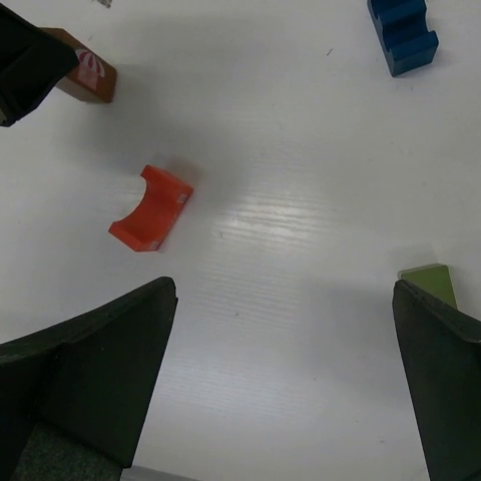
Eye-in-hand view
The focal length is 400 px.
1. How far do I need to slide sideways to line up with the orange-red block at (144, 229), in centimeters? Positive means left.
11
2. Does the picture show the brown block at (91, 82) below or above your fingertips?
Above
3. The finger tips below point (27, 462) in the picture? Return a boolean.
False
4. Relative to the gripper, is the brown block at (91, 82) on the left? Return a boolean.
True
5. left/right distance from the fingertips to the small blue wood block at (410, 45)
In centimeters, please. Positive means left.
-8
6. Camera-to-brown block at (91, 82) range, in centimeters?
30
